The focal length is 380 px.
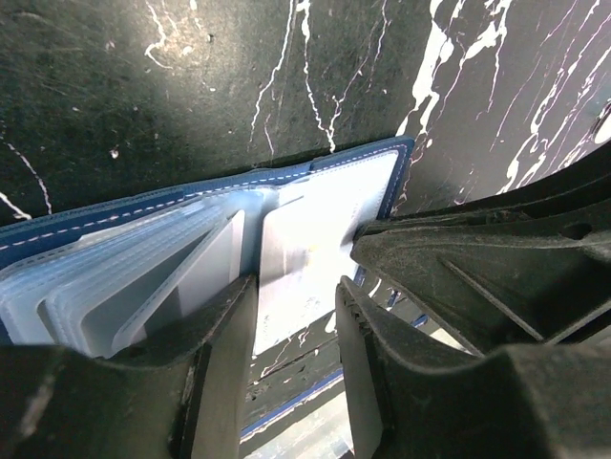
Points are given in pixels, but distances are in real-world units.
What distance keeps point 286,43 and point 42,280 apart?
8.3 centimetres

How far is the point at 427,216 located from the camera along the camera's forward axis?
6.40 inches

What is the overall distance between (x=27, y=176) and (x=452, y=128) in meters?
0.169

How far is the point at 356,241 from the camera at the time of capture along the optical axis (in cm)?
15.9

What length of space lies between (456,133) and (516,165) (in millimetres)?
113

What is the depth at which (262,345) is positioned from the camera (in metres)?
0.191

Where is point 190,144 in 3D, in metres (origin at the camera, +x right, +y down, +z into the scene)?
(-0.029, -0.023, 0.099)

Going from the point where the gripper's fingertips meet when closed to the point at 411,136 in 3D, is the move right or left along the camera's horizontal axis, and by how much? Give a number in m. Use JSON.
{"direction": "right", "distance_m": 0.050}

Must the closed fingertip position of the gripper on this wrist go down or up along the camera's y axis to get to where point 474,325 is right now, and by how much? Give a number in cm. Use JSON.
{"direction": "down", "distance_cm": 2.0}

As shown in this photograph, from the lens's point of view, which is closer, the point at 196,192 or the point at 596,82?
the point at 196,192

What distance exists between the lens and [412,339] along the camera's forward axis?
0.266 feet

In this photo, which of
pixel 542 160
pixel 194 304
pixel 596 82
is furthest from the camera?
pixel 542 160

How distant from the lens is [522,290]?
144 mm

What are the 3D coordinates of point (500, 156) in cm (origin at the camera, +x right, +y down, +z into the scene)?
(12.8, -4.8, 23.6)

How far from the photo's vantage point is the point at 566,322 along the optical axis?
0.135 metres

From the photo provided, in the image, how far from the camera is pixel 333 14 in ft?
0.330

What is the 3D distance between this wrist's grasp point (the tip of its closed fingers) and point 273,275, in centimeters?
1.0

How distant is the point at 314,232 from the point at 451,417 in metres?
0.114

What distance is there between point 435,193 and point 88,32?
18.4 centimetres

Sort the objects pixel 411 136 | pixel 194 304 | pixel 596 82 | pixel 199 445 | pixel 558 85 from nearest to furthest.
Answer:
pixel 199 445 → pixel 194 304 → pixel 411 136 → pixel 558 85 → pixel 596 82

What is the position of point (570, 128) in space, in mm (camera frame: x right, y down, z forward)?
(211, -80, 287)

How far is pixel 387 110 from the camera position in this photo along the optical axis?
0.139 metres

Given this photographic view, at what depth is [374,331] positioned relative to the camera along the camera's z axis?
86mm

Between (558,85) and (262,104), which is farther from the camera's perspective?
(558,85)

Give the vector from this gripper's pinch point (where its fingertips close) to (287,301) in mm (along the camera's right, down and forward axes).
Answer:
(-3, 14, 27)

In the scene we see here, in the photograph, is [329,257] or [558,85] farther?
[558,85]

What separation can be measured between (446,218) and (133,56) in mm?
131
